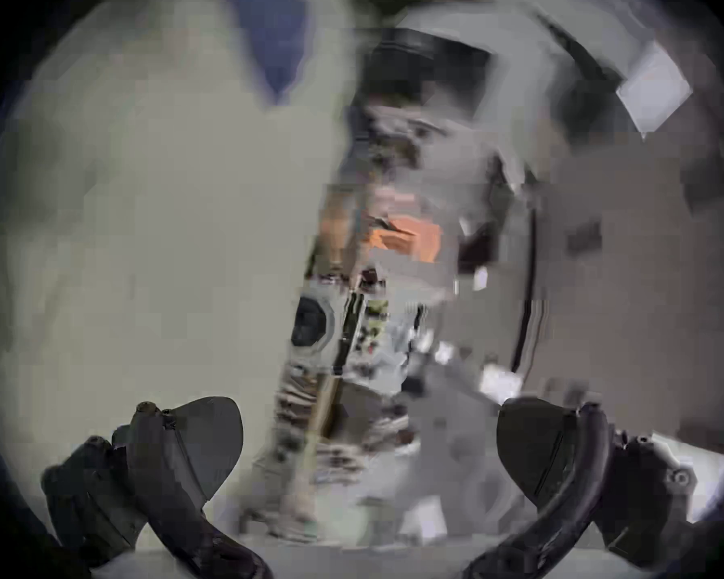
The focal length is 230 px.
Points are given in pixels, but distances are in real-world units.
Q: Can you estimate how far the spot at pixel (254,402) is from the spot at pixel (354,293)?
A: Roughly 35.7 inches
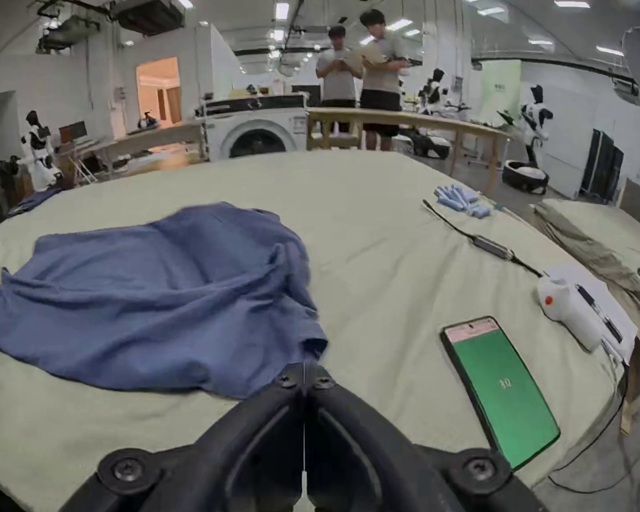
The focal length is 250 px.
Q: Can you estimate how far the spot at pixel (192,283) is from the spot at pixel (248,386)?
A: Roughly 6.3 inches
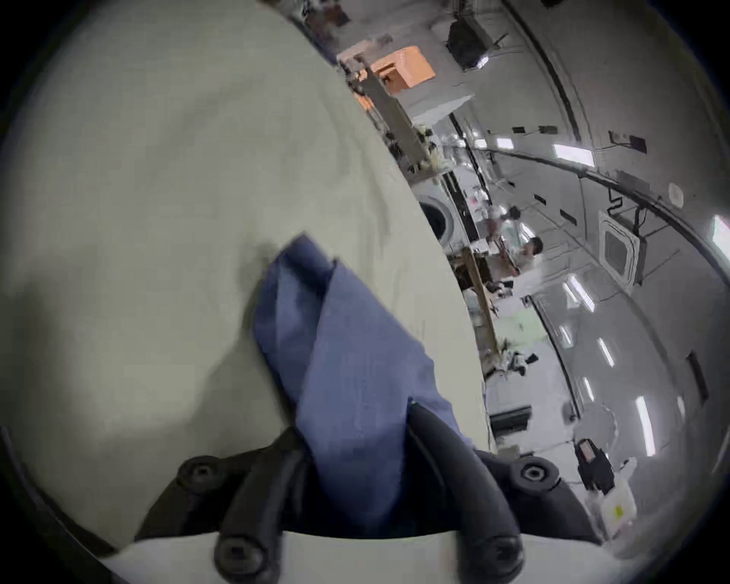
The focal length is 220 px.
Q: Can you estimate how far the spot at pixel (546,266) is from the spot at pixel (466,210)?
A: Roughly 255.9 inches
